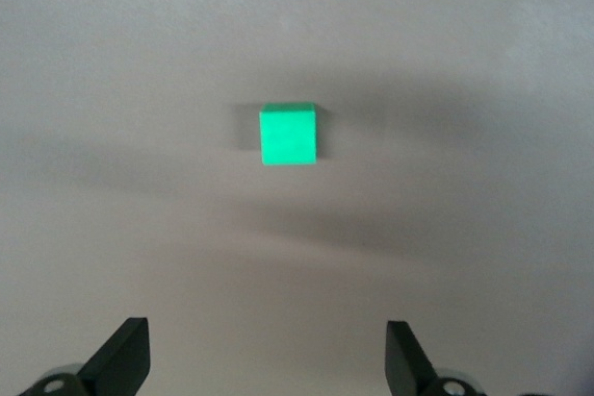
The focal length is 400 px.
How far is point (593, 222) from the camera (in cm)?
31.0
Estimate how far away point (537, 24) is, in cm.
25.9
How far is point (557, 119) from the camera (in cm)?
28.1
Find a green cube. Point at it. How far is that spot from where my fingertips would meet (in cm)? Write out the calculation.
Where the fingertips would meet: pixel (268, 345), depth ≈ 16.4 cm
Green cube: pixel (286, 123), depth ≈ 25.0 cm
Ahead = object depth − fingertip depth = 25.0 − 16.4 = 8.6 cm
Right of the fingertips ≈ 0.6 cm
Down from the fingertips ≈ -10.5 cm
Straight-line distance = √(ahead² + right² + down²) = √(8.6² + 0.6² + (-10.5)²) = 13.6 cm
